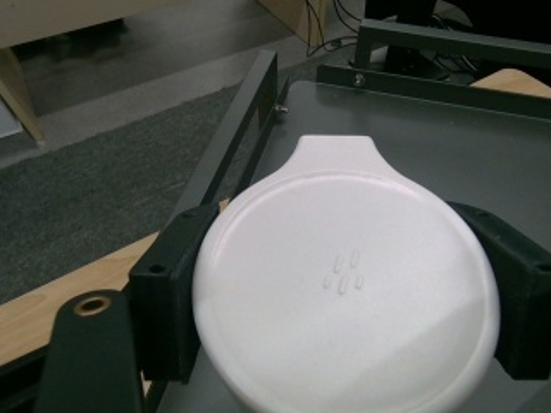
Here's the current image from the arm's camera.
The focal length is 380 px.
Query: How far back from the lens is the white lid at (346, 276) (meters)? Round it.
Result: 0.08
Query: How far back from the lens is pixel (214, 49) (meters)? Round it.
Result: 1.91
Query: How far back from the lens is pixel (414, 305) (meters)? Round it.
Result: 0.07
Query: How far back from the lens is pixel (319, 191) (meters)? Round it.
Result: 0.09
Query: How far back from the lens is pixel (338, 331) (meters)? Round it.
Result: 0.07
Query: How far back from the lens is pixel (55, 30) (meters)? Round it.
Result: 1.29
